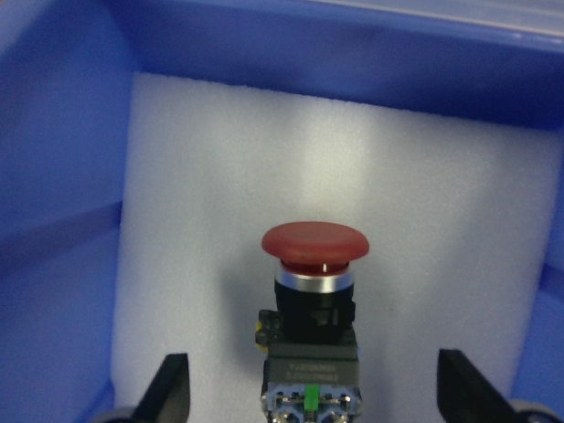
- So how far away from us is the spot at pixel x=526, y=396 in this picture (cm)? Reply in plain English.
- It's about 17.2 cm away.
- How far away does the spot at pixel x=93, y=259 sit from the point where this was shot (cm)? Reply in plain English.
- About 16.0 cm from the camera.
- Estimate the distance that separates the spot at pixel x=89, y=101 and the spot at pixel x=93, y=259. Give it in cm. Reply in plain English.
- ~5.9 cm
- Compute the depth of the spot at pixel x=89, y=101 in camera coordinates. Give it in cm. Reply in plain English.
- Depth: 13.9 cm.
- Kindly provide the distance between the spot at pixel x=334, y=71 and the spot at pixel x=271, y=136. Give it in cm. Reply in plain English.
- My estimate is 3.6 cm.
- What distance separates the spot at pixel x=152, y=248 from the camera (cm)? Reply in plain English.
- Its depth is about 18.1 cm.
